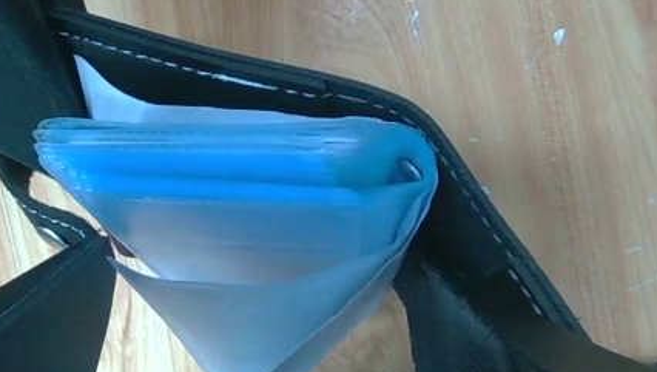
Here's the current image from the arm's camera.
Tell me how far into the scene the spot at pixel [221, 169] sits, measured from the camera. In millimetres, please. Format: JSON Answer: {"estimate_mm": 110}
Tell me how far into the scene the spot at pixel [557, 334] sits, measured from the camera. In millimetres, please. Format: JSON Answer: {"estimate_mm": 94}
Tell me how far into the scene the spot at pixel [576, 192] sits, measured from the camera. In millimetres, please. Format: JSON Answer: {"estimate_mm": 194}
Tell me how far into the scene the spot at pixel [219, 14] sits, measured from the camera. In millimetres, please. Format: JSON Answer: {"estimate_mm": 200}
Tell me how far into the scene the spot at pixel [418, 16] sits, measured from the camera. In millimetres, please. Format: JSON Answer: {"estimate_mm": 192}
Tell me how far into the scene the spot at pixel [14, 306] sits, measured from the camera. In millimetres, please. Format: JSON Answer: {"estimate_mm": 98}
